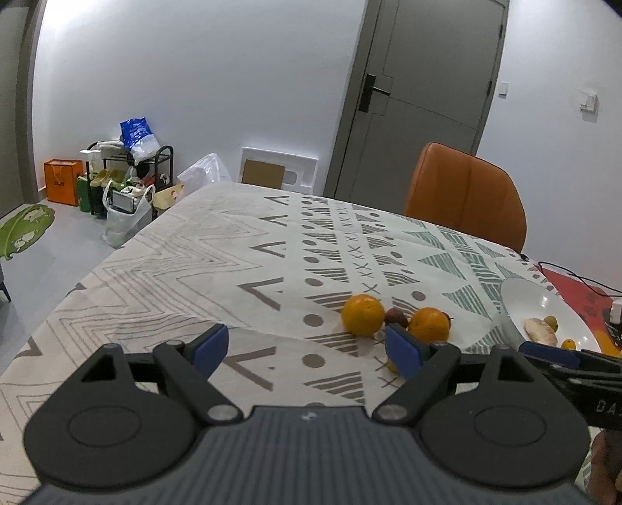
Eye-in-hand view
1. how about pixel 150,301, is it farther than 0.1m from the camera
yes
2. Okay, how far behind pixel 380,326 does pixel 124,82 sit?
The gap is 1.122m.
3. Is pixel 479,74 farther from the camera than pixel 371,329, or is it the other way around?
Pixel 479,74 is the farther one.
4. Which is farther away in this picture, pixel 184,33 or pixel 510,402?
Pixel 184,33 lies farther out.
